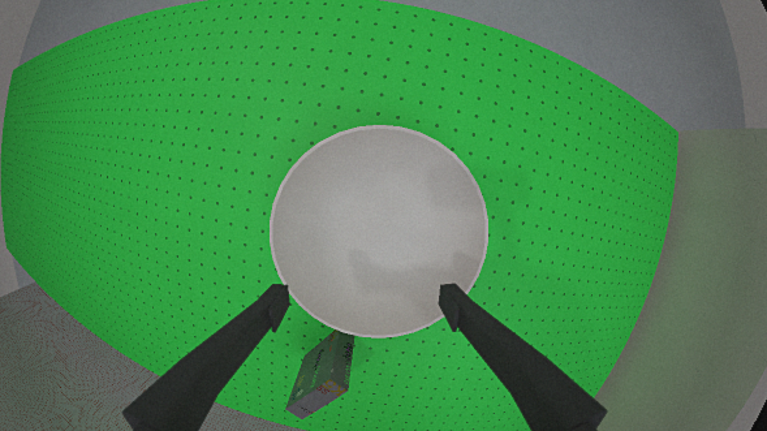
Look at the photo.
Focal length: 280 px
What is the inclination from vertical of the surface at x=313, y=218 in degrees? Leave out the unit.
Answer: 53
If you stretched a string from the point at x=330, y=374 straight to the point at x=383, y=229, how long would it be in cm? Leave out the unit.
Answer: 15
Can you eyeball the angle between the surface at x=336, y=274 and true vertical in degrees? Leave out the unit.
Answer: 55
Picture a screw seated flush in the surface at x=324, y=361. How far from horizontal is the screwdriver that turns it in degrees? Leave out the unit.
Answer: 0
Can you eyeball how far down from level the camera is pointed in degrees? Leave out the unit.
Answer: 80
